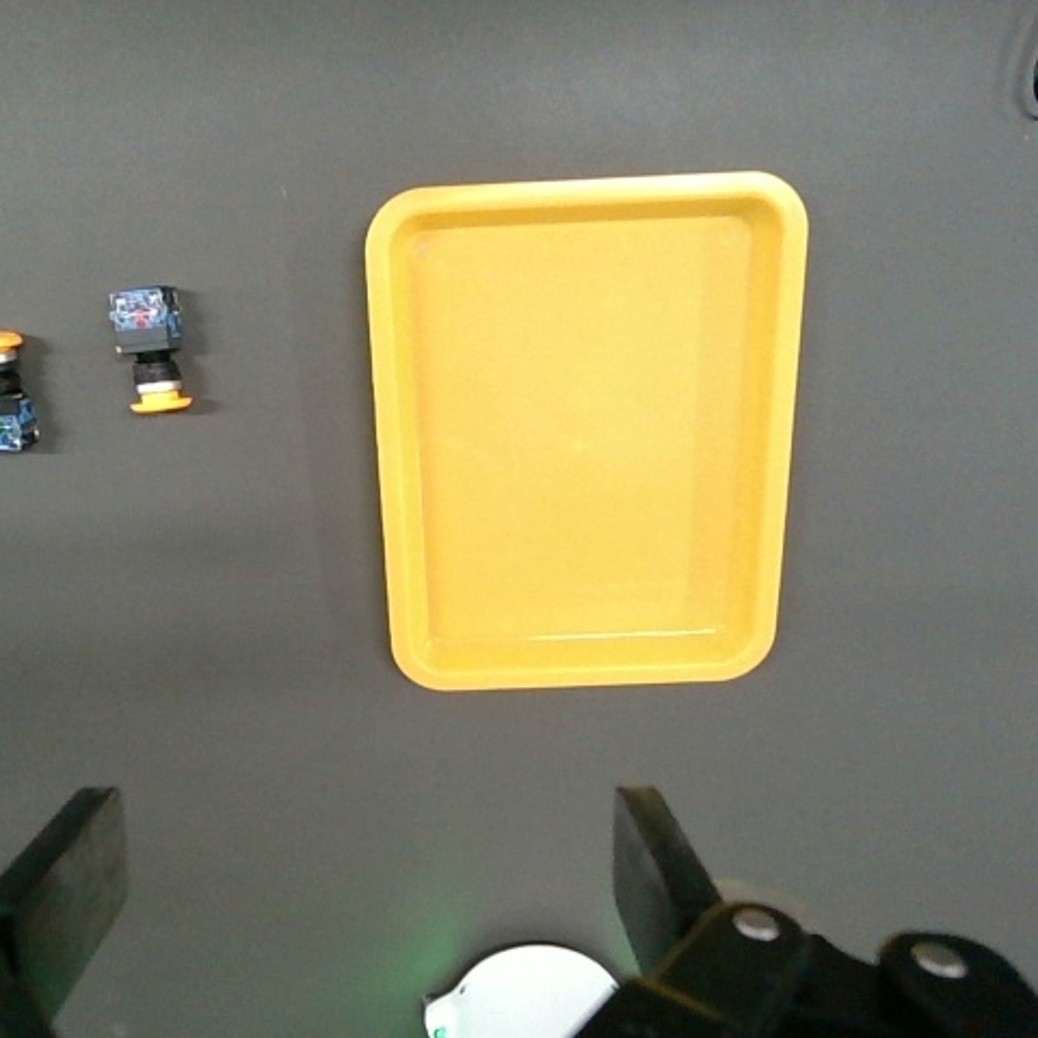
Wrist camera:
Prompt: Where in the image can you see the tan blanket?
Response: no tan blanket in view

